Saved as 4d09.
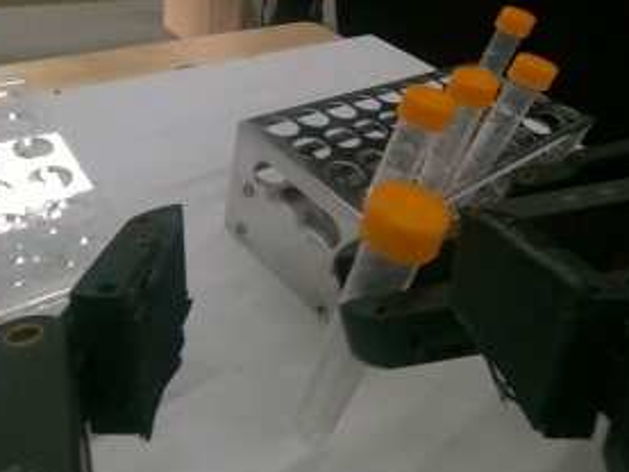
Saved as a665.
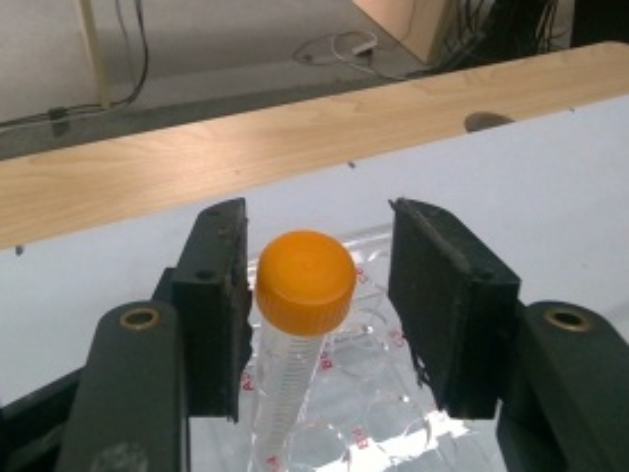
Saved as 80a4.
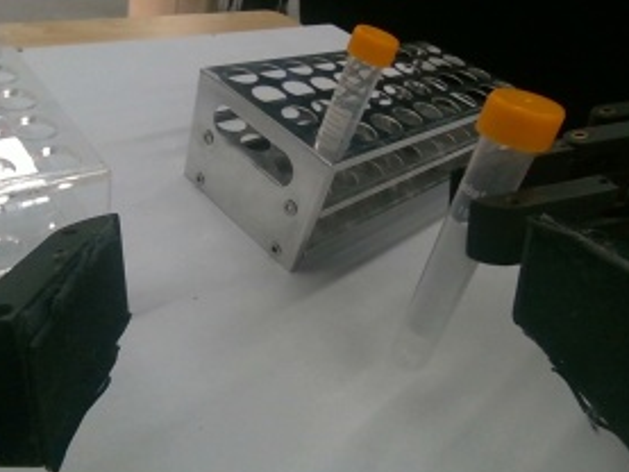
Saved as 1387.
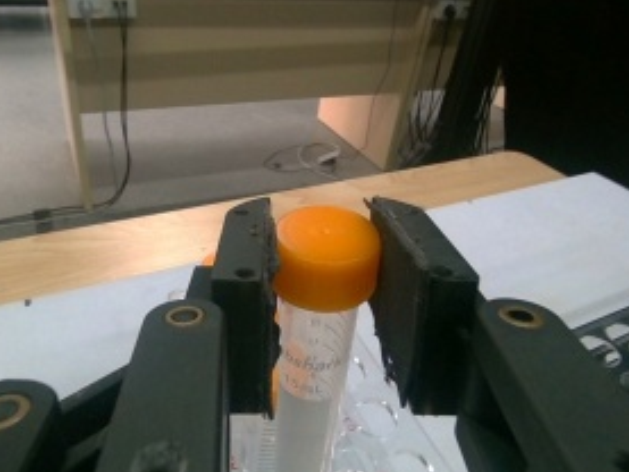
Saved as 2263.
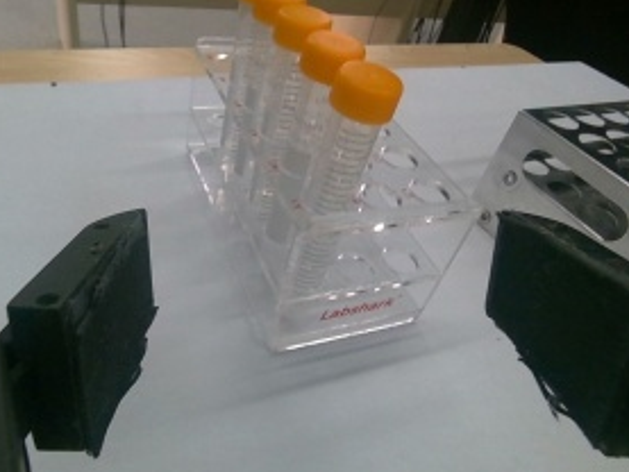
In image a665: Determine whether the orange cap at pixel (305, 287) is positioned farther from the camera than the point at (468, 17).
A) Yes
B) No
B
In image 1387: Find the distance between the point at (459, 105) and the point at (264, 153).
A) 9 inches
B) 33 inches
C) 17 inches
B
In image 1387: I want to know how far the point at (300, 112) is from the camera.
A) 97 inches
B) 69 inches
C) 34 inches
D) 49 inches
A
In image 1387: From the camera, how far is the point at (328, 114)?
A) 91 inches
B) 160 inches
A
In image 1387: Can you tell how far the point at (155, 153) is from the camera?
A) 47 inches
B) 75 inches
B
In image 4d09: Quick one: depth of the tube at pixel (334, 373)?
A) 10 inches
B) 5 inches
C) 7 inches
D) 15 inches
C
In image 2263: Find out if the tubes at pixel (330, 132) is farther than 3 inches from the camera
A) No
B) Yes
B
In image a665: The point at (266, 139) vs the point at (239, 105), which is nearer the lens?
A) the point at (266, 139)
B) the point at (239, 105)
A
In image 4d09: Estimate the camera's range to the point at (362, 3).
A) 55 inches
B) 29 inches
A
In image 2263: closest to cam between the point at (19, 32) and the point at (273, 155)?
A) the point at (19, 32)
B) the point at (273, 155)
B
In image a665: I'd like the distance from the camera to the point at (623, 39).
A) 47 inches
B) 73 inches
A
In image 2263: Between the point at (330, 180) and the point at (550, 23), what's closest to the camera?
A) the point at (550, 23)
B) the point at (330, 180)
B
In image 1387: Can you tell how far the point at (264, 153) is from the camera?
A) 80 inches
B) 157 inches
A
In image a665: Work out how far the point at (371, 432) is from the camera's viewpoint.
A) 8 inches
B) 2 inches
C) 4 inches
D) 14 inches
A
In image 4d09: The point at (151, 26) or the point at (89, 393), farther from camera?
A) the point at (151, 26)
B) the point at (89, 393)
A
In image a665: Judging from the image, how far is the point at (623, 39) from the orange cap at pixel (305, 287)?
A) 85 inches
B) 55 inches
B
